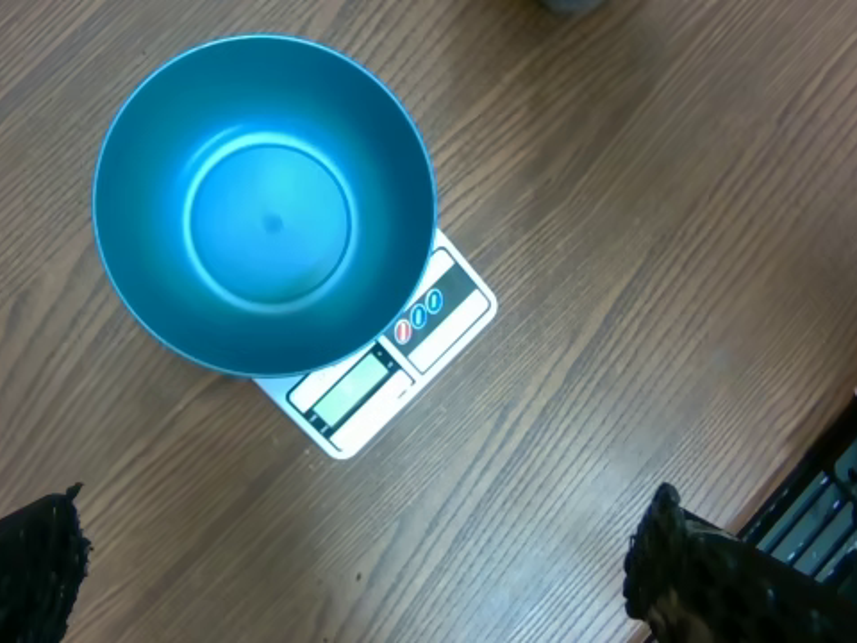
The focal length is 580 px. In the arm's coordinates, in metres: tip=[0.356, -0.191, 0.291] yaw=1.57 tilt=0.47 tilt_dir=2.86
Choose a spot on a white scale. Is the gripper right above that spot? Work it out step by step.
White scale: pixel (340, 400)
Going straight down, the gripper lands at: (305, 374)
Offset right in the picture ≈ 0.023 m
Offset up in the picture ≈ -0.018 m
Picture right, in the arm's axes = (cos(yaw), sin(yaw)) = (cos(1.57), sin(1.57)) = (0.001, 1.000)
Picture up, in the arm's axes = (-sin(yaw), cos(yaw)) = (-1.000, 0.001)
Move = offset right · picture right + offset up · picture up = 0.023 · (0.001, 1.000) + (-0.018) · (-1.000, 0.001) = (0.018, 0.023) m
New position = tip + move = (0.356, -0.191) + (0.018, 0.023) = (0.374, -0.168) m
Distance to move = √(0.018² + 0.023²) = 0.029 m
Lined up (within 0.02 m)? 0.029 ≥ 0.02, so no
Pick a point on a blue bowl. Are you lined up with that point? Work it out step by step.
Blue bowl: pixel (265, 190)
Going straight down, the gripper lands at: (305, 374)
Offset right in the picture ≈ -0.025 m
Offset up in the picture ≈ 0.111 m
Picture right, in the arm's axes = (cos(yaw), sin(yaw)) = (cos(1.57), sin(1.57)) = (0.001, 1.000)
Picture up, in the arm's axes = (-sin(yaw), cos(yaw)) = (-1.000, 0.001)
Move = offset right · picture right + offset up · picture up = -0.025 · (0.001, 1.000) + 0.111 · (-1.000, 0.001) = (-0.111, -0.025) m
New position = tip + move = (0.356, -0.191) + (-0.111, -0.025) = (0.245, -0.216) m
Distance to move = √((-0.111)² + (-0.025)²) = 0.114 m
Lined up (within 0.02 m)? 0.114 ≥ 0.02, so no
